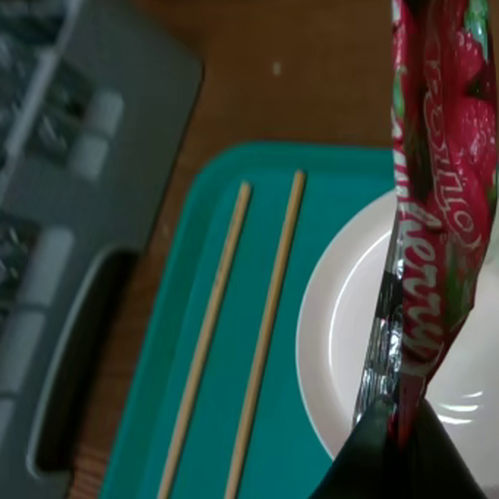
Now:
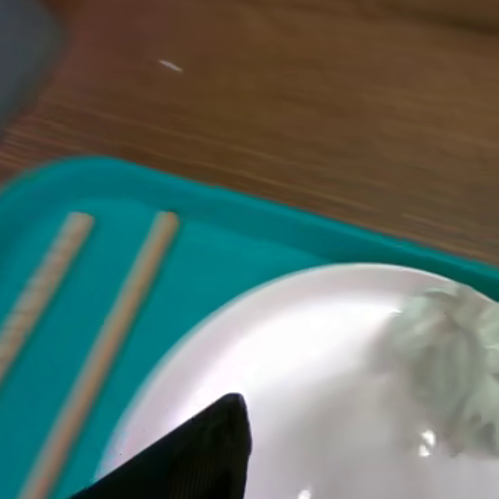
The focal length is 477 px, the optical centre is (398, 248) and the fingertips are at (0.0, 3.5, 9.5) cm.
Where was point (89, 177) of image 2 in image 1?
[243, 159]
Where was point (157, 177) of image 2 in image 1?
[285, 149]
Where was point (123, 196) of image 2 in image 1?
[266, 168]
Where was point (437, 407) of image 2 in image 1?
[491, 256]
